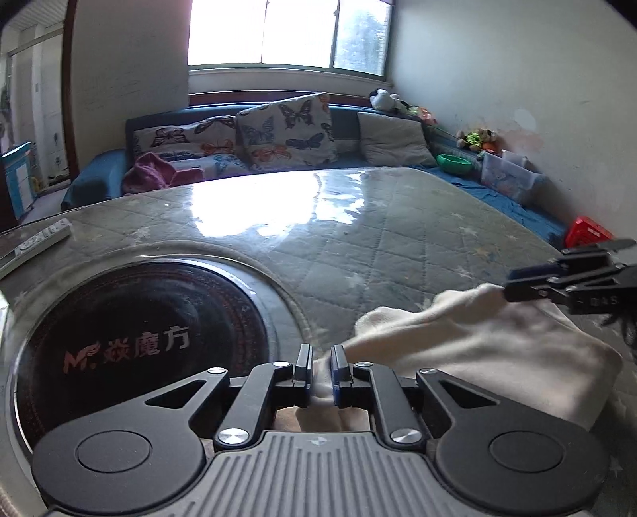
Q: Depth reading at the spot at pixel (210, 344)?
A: Estimated at 19.9 centimetres.
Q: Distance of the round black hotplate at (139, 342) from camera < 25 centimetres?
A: yes
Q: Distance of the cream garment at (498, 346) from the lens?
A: Somewhere near 18.8 centimetres.
